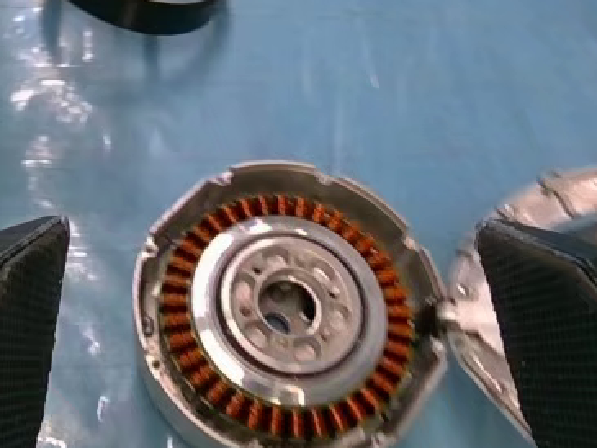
the spot at pixel (x=522, y=244) further from lens than the motor housing at (x=282, y=313)
A) No
B) Yes
Answer:
A) No
the spot at pixel (x=448, y=10) further from lens than the spot at pixel (x=522, y=246)
A) Yes
B) No
Answer:
A) Yes
the spot at pixel (x=277, y=268) further from lens than the spot at pixel (x=380, y=61)
A) Yes
B) No
Answer:
B) No
